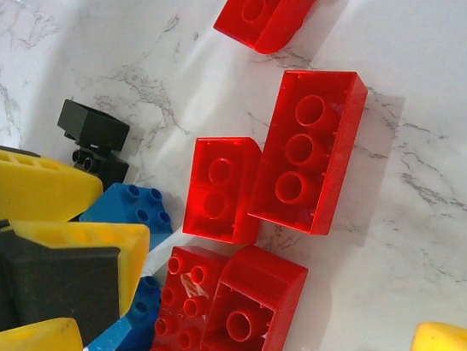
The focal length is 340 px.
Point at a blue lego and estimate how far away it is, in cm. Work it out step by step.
Location: (126, 203)
Edges: (100, 197), (170, 226)
Size in pixels = sqrt((170 - 100)^2 + (226 - 197)^2) = 76 px
True size: about 4.2 cm
Distance = focal length * true size / size in pixels = 340 * 4.2 / 76 = 18.8 cm
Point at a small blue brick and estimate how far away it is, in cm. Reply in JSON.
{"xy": [131, 331], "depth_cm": 17.0}
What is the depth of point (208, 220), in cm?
16.0
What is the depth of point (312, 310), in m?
0.150
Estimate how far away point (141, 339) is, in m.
0.180
